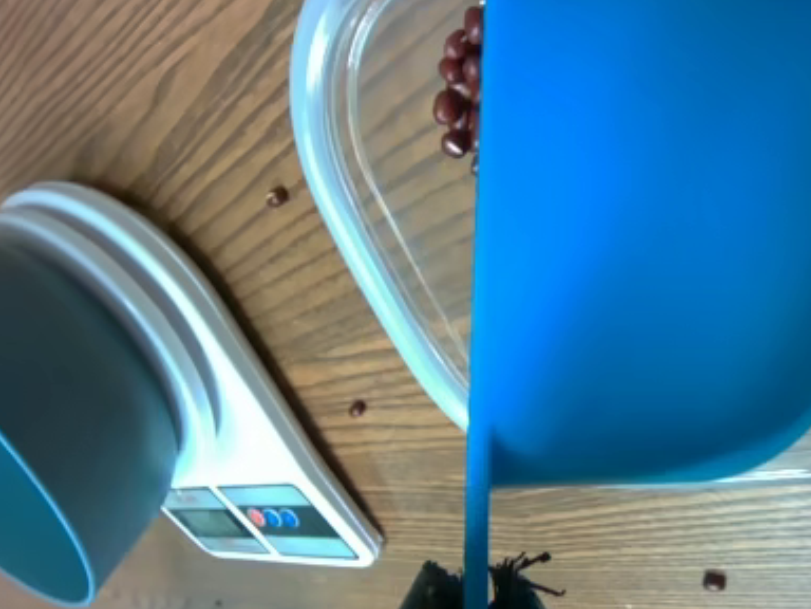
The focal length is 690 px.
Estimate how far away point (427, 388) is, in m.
0.155
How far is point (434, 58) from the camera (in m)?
0.146
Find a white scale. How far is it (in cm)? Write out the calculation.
Position in the image: (258, 504)
Edge pixels: (43, 185), (298, 561)
Size in the image = sqrt((298 - 43)^2 + (561 - 185)^2) = 454 px
True size: about 21.4 cm
Distance from the camera = focal length * true size / size in the image = 690 * 21.4 / 454 = 32.5 cm
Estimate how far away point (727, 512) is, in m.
0.230
